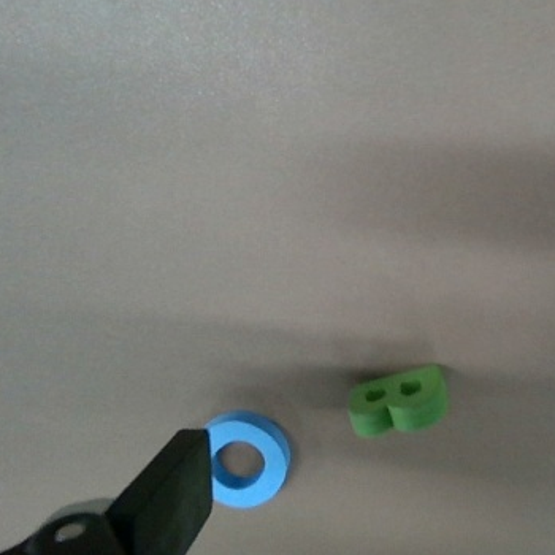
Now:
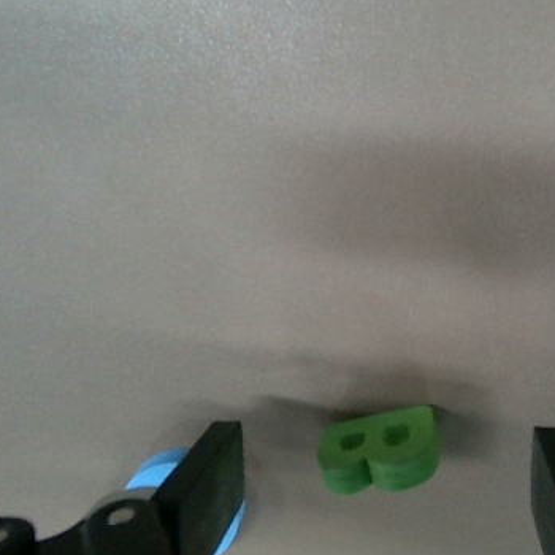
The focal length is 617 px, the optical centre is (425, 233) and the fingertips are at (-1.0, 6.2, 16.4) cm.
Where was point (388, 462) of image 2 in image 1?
[405, 408]
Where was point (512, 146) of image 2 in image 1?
[492, 148]
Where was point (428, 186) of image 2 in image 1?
[426, 184]
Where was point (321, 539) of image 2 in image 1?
[354, 477]
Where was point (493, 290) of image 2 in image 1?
[484, 268]
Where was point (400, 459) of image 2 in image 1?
[415, 405]
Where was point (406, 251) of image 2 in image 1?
[410, 239]
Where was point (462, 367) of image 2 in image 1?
[462, 331]
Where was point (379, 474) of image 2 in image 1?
[399, 418]
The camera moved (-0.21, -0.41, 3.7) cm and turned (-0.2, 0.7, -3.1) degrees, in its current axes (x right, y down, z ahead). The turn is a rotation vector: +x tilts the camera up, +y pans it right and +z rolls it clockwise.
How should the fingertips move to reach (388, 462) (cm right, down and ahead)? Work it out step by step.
Match in image 1: (405, 408)
Lens distortion: small
Corrected for the turn = (405, 408) rotated by (0.2, -0.7, 3.1) degrees = (388, 404)
Disparity in y = 404 - 462 = -58 px
Pixels from centre = 404 - 233 = 171 px
Depth = (focal length × move down - pixels from centre × move ahead) / disparity = (617 × (-0.41) - 171 × 3.7) / (-58) = (-252.97 - 632.7) / (-58) = -885.67 / (-58) = 15.3 cm
Right of the camera = (x - centre x) × depth / focal length = (388 - 425) × 15.3 / 617 = -0.9 cm
Down from the camera = (y - centre y) × depth / focal length = (462 - 233) × 15.3 / 617 = 5.7 cm
From the fingertips = (right, down, depth) - fingertips = (-0.9, 5.7, 15.3) - (-1.0, 6.2, 16.4) = (0.1, -0.5, -1.1) cm
Between the fingers? yes
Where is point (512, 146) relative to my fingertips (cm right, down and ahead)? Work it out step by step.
Match in image 1: (492, 148)
Lens distortion: small
Corrected for the turn = (492, 148) rotated by (0.2, -0.7, 3.1) degrees = (489, 149)
Disparity in x = 489 - 512 = -23 px
Pixels from centre = 489 - 425 = 64 px
Depth = (focal length × move right - pixels from centre × move ahead) / disparity = (617 × (-0.21) - 64 × 3.7) / (-23) = (-129.57 - 236.8) / (-23) = -366.37 / (-23) = 15.9 cm
Right of the camera = (x - centre x) × depth / focal length = (512 - 425) × 15.9 / 617 = 2.2 cm
Down from the camera = (y - centre y) × depth / focal length = (146 - 233) × 15.9 / 617 = -2.2 cm
From the fingertips = (right, down, depth) - fingertips = (2.2, -2.2, 15.9) - (-1.0, 6.2, 16.4) = (3.2, -8.4, -0.5) cm
Between the fingers? no
